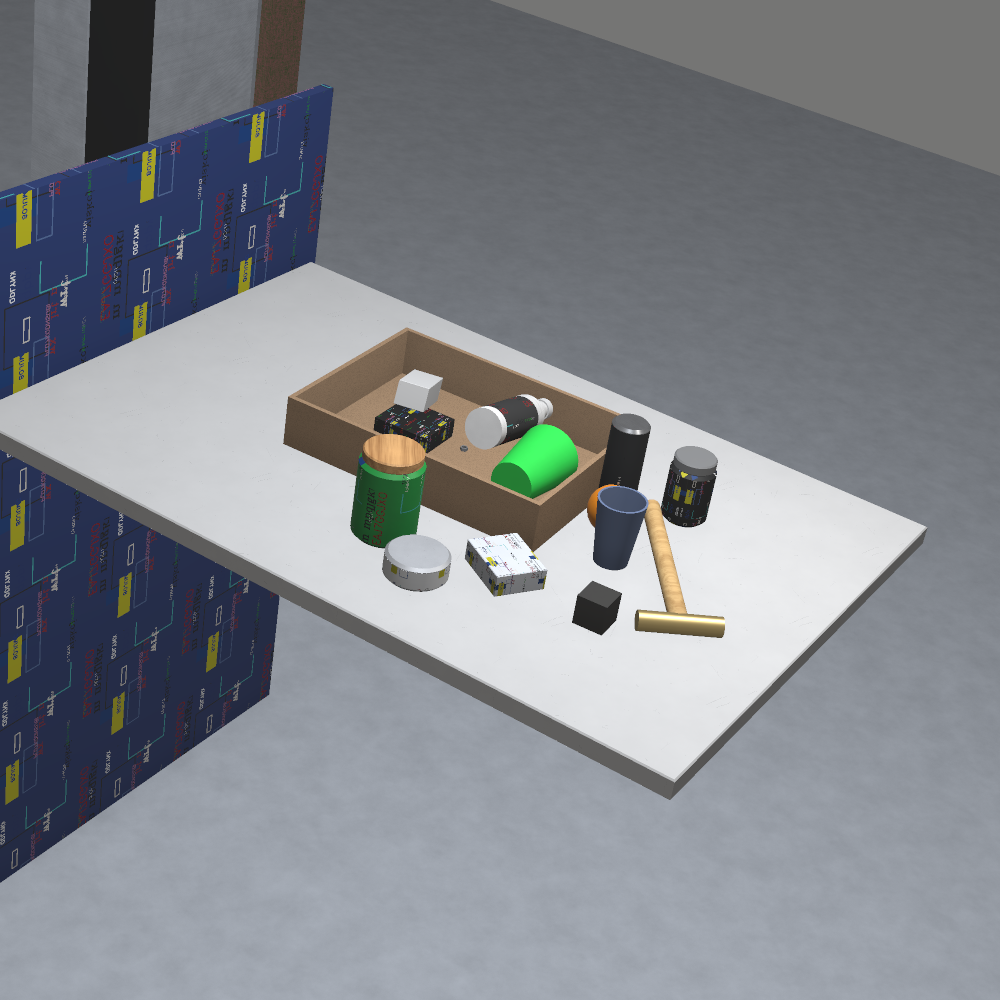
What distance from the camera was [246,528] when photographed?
2.482m

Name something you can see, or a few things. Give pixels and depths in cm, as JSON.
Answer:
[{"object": "jar", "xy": [689, 486], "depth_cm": 260.5}, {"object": "cup", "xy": [537, 462], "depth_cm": 258.2}]

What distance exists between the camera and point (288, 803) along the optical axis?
341.3 centimetres

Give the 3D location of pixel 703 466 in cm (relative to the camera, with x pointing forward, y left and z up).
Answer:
(259.6, -27.3, 4.5)

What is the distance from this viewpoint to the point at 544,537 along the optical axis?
8.366 feet

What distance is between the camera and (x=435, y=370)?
9.403ft

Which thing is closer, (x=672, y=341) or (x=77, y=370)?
(x=77, y=370)

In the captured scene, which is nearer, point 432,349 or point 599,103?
point 432,349

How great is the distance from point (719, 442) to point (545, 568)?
52.6cm

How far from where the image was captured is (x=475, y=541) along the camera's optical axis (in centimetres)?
247.9

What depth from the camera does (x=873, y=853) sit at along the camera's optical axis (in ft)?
11.585

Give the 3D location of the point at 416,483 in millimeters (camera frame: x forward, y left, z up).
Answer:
(2450, 106, 21)

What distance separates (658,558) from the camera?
2528 mm

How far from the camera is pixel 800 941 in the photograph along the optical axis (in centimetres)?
330.4

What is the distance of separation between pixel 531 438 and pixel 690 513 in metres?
0.239

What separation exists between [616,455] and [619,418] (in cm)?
5.0

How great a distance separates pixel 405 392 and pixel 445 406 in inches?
4.96
